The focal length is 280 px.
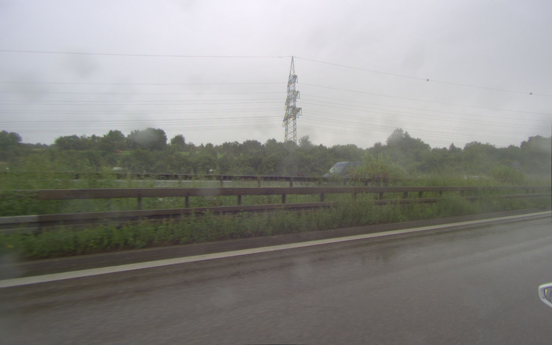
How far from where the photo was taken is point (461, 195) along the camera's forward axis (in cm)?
1165

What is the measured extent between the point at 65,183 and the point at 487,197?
15.1 m

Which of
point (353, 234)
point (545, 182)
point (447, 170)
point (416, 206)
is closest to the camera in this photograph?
point (353, 234)

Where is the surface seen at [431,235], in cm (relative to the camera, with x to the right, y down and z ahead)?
(553, 212, 1022)

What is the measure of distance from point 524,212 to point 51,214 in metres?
16.2

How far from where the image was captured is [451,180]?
541 inches

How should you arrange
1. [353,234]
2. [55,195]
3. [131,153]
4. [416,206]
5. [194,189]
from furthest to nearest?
[131,153]
[416,206]
[353,234]
[194,189]
[55,195]

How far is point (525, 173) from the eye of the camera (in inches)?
779

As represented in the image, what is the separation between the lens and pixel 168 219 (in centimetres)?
574

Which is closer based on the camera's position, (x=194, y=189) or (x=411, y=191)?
(x=194, y=189)

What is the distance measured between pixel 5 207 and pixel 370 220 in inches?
328

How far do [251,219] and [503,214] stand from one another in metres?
10.8

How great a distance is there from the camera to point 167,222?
5831mm

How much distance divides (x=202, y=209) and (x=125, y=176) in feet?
8.23

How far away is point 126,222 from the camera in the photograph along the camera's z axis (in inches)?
215

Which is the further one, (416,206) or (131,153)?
(131,153)

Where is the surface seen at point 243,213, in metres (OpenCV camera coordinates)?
(-0.81, 0.88, 6.63)

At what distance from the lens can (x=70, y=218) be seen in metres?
5.12

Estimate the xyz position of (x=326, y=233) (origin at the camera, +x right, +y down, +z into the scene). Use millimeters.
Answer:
(1292, 1503, 7574)

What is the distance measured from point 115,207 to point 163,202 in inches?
54.8

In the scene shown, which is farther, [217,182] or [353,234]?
[217,182]

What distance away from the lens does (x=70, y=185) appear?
6022 mm

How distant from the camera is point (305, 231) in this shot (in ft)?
23.8
